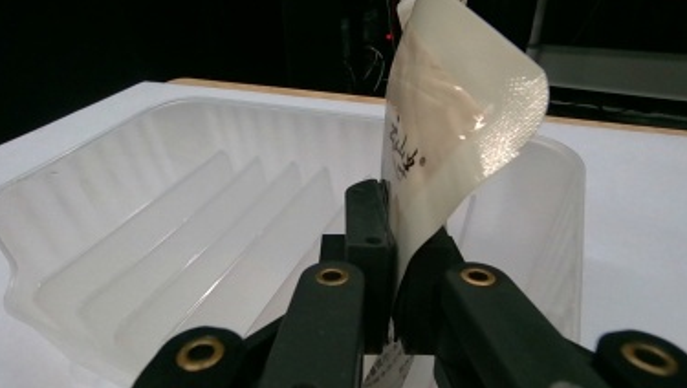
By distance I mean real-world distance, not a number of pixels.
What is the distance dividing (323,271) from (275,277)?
141mm

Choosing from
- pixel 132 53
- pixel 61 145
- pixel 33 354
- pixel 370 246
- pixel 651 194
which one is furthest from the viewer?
pixel 132 53

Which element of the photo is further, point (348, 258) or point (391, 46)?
point (391, 46)

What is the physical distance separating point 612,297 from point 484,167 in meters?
0.19

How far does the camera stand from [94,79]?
1015mm

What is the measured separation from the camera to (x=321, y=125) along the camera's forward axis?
0.22 metres

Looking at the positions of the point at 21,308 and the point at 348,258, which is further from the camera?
the point at 21,308

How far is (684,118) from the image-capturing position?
164.0cm

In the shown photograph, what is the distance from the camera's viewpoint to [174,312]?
0.594 ft

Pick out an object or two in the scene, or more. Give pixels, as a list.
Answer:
- pale pouch [451,118]

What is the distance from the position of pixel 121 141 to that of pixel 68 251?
0.06 m

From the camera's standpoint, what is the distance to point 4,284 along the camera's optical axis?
0.856 ft

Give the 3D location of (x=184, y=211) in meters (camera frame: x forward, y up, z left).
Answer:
(0.220, -0.010, 0.088)

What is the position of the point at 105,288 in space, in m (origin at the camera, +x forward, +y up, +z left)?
(0.172, -0.041, 0.103)

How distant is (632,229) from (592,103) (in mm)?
1776

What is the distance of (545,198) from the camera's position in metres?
0.17

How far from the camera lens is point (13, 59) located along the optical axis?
86.5 centimetres

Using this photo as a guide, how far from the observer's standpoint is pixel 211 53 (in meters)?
1.30
